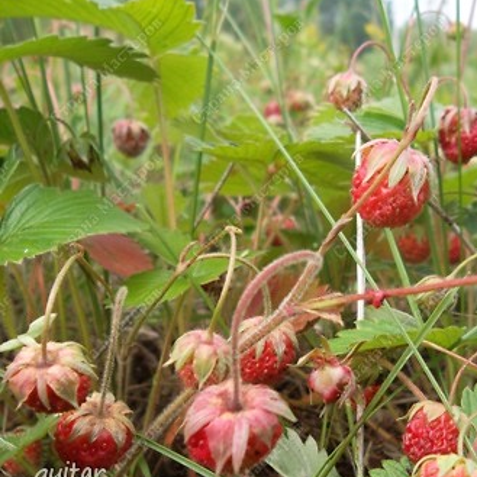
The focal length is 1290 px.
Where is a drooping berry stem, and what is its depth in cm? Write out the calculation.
Position in the image: (112, 345)
Opposite edges: (99, 415), (122, 287)
Apparent span = √((122 - 99)² + (415 - 287)²) = 130 px
Real span ≈ 2.2 cm
Distance = focal length · real span / apparent span = 1290 · 2.2 / 130 = 21.8 cm
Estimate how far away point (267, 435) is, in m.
0.19
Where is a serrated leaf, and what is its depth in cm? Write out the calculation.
Position in the image: (389, 332)
Opposite edges: (329, 341), (464, 329)
Apparent span = √((464 - 329)² + (341 - 329)²) = 136 px
Real span ≈ 2.3 cm
Distance = focal length · real span / apparent span = 1290 · 2.3 / 136 = 21.8 cm
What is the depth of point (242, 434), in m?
0.19
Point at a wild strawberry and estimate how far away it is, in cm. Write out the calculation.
Position in the image: (234, 425)
Opposite edges: (186, 444), (286, 405)
Apparent span = √((286 - 186)² + (444 - 405)²) = 107 px
Real span ≈ 1.6 cm
Distance = focal length · real span / apparent span = 1290 · 1.6 / 107 = 19.3 cm
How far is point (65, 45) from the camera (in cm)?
26.5
